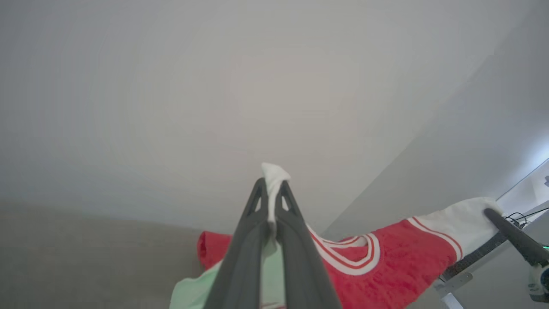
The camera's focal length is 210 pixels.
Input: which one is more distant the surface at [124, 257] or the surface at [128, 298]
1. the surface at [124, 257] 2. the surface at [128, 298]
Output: 1. the surface at [124, 257]
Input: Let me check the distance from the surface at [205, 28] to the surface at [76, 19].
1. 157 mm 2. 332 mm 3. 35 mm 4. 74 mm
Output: 1. 157 mm
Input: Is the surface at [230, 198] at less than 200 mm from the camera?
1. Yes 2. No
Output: 2. No
